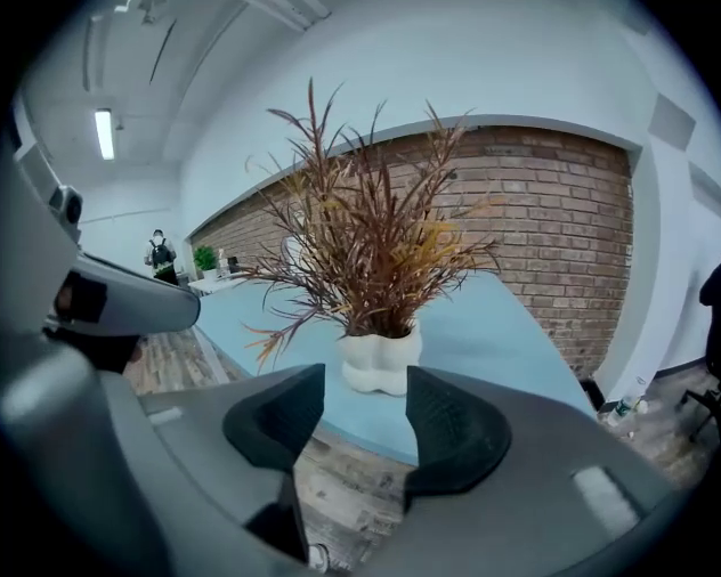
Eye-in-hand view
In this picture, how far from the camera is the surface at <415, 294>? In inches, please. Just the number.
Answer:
5.1
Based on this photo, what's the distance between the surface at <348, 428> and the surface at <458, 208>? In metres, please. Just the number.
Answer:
0.844
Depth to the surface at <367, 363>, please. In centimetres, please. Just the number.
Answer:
16.8
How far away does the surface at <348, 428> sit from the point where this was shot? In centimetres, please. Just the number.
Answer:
14.3
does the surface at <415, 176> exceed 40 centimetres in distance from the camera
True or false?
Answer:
true
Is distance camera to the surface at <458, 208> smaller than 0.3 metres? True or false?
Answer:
false
